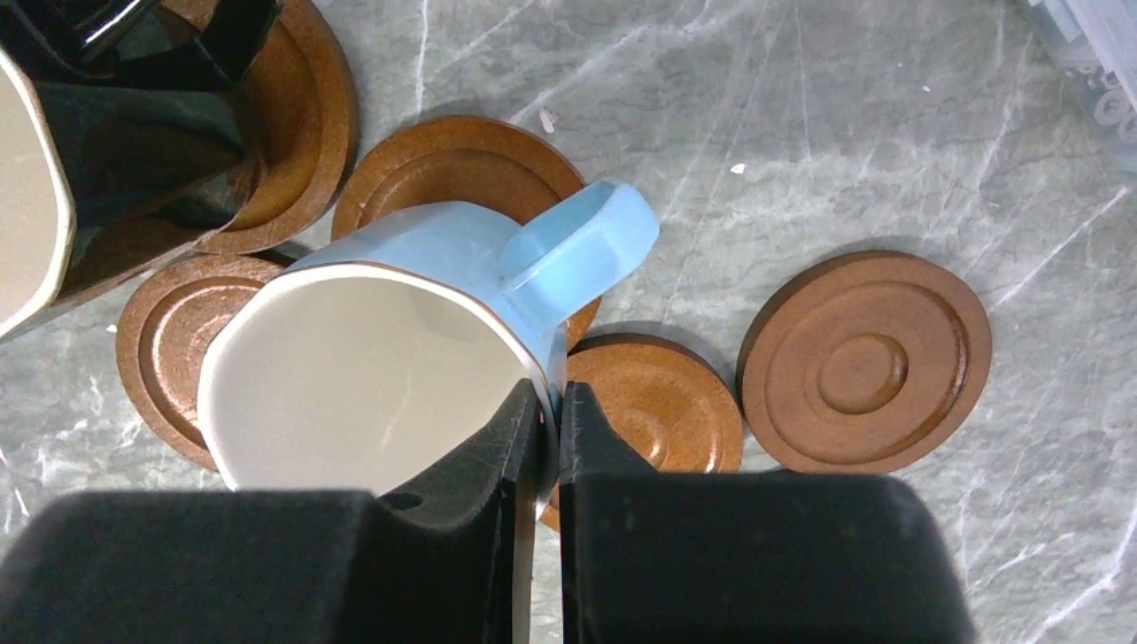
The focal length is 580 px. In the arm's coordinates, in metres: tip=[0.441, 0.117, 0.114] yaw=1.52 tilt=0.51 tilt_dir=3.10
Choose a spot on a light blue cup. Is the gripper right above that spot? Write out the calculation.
Light blue cup: at (365, 365)
Spot straight below the gripper: (567, 278)
Offset right in the picture ≈ -0.058 m
Offset up in the picture ≈ -0.003 m
Picture right, in the arm's axes = (cos(yaw), sin(yaw)) = (cos(1.52), sin(1.52)) = (0.051, 0.999)
Picture up, in the arm's axes = (-sin(yaw), cos(yaw)) = (-0.999, 0.051)
Move = offset right × picture right + offset up × picture up = -0.058 × (0.051, 0.999) + (-0.003) × (-0.999, 0.051) = (0.000, -0.058) m
New position = tip + move = (0.441, 0.117) + (0.000, -0.058) = (0.441, 0.059) m
Length of the move = √(0.000² + (-0.058)²) = 0.058 m
Lined up (within 0.02 m)? 0.058 ≥ 0.02, so no
